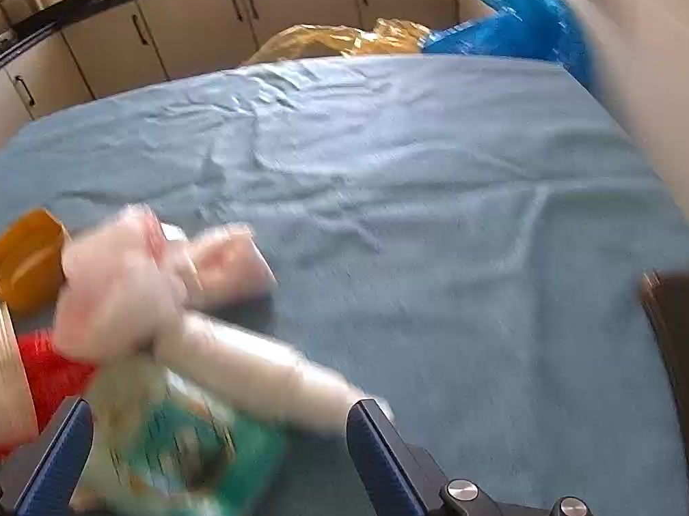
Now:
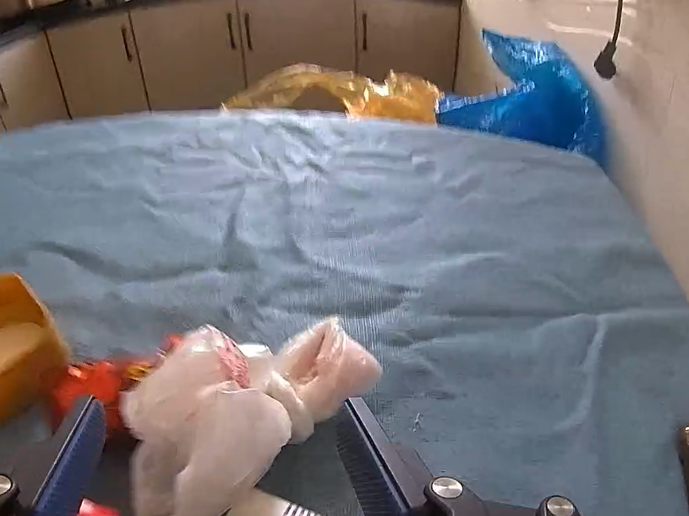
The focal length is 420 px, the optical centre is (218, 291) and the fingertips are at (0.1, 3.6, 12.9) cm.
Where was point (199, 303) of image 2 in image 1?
[179, 209]
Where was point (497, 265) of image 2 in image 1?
[438, 152]
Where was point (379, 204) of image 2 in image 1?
[334, 121]
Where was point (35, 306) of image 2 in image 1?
[57, 227]
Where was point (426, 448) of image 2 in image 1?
[350, 290]
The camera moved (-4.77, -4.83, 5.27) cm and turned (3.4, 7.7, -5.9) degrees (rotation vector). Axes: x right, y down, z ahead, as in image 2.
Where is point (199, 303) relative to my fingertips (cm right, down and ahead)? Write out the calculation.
In image 1: (179, 209)
Lens distortion: small
With the camera's turn undone = (179, 209) rotated by (-3.4, -7.7, 5.9) degrees = (129, 227)
Disparity in y = 227 − 303 = -76 px
Pixels from centre = 227 − 291 = -64 px
Depth = (focal length × move down − pixels from centre × move ahead) ÷ disparity = (420 × (-4.83) − (-64) × 5.27) ÷ (-76) = (-2028.6 − (-337.28)) ÷ (-76) = -1691.32 ÷ (-76) = 22.3 cm
Right of the camera = (x − centre x) × depth ÷ focal length = (199 − 218) × 22.3 ÷ 420 = -1.0 cm
Down from the camera = (y − centre y) × depth ÷ focal length = (303 − 291) × 22.3 ÷ 420 = 0.6 cm
Offset = (right, down, depth) − fingertips = (-1.0, 0.6, 22.3) − (0.1, 3.6, 12.9) = (-1.1, -3.0, 9.4) cm
Between the fingers? no
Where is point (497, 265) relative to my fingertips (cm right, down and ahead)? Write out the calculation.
In image 1: (438, 152)
Lens distortion: too large to triangulate
Estimated depth ≈ 21.2 cm
Right of the camera ≈ 16.8 cm
Down from the camera ≈ -1.6 cm
Offset = (right, down, depth) − fingertips = (16.8, -1.6, 21.2) − (0.1, 3.6, 12.9) = (16.7, -5.2, 8.3) cm
Between the fingers? no
